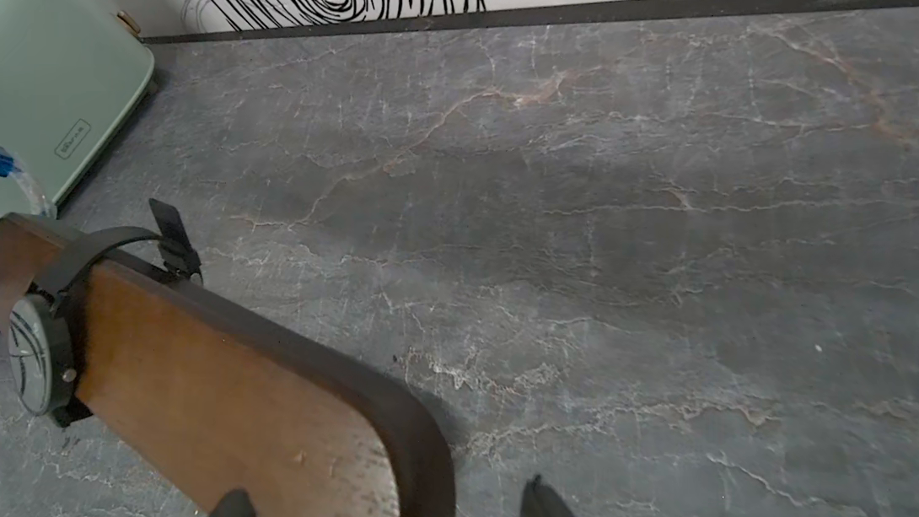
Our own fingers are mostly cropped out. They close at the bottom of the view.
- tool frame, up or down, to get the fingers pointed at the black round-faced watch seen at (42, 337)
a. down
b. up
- a
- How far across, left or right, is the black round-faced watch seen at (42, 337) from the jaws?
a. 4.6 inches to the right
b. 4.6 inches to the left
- b
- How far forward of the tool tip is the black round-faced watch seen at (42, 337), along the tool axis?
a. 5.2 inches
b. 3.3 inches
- b
